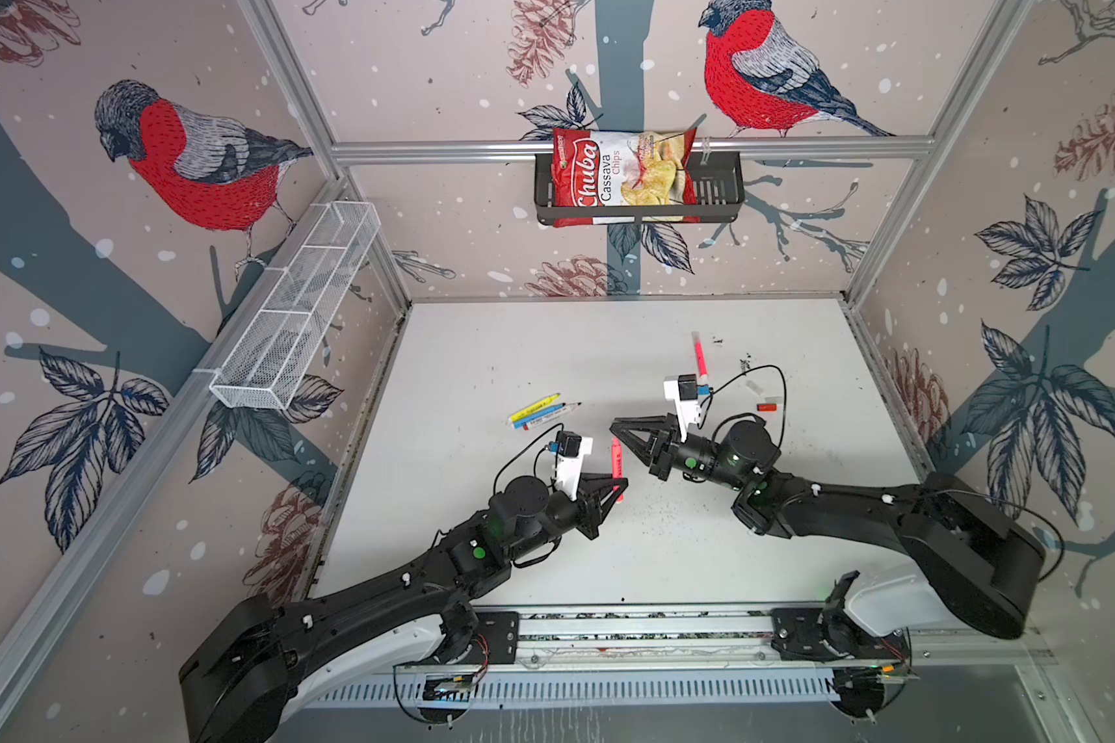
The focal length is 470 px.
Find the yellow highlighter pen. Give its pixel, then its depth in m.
(539, 404), 1.022 m
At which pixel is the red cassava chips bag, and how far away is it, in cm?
(592, 168), 89.1 cm
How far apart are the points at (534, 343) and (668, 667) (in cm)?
69.5
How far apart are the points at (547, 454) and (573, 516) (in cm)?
9.6
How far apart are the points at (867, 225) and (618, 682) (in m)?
1.068
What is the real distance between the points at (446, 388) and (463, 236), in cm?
35.8
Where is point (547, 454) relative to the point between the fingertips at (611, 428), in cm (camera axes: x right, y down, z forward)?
-9.1, 2.5, -5.7
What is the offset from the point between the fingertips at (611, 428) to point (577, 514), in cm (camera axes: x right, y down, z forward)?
-5.0, 11.1, -5.3
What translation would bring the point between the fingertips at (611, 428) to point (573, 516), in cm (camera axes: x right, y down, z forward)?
-5.4, 11.4, -5.5
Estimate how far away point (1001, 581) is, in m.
0.429
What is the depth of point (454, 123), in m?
0.931
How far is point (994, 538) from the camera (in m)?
0.456
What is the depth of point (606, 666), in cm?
72.6
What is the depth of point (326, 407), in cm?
96.2
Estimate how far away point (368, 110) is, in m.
0.904
